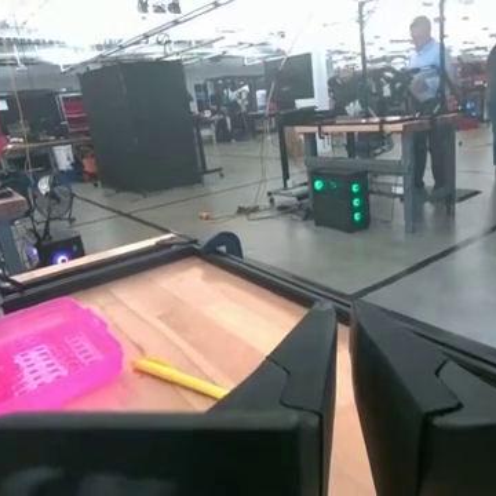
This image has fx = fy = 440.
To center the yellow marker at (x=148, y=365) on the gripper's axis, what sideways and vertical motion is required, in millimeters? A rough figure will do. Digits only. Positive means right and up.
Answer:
[-167, -214]
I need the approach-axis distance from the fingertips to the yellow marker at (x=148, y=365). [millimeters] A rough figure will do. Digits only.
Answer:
277
